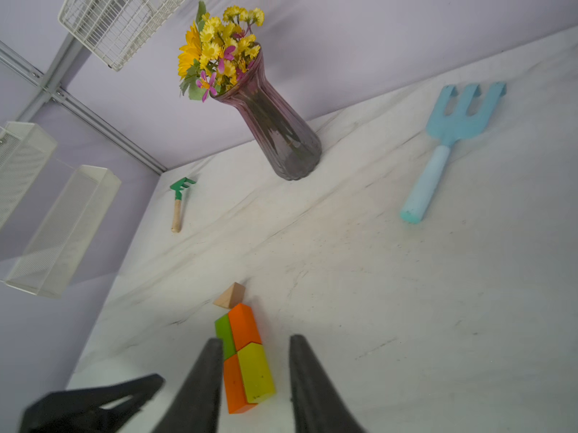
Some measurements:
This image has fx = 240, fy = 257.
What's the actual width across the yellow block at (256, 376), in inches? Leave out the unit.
1.5
